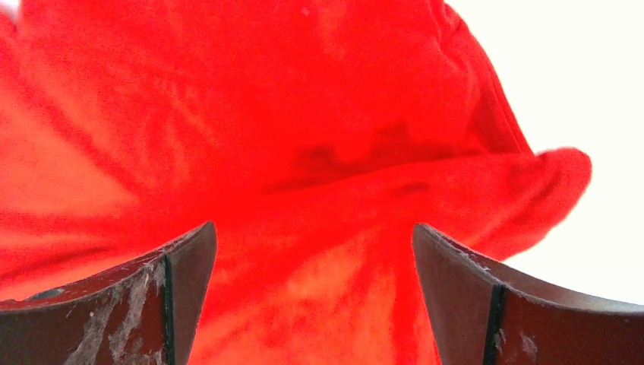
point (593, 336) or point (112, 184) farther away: point (112, 184)
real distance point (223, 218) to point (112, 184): 70 mm
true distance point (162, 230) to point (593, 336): 212 mm
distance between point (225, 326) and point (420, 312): 127 mm
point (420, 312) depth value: 215 mm
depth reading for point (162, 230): 207 mm
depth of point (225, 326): 212 mm
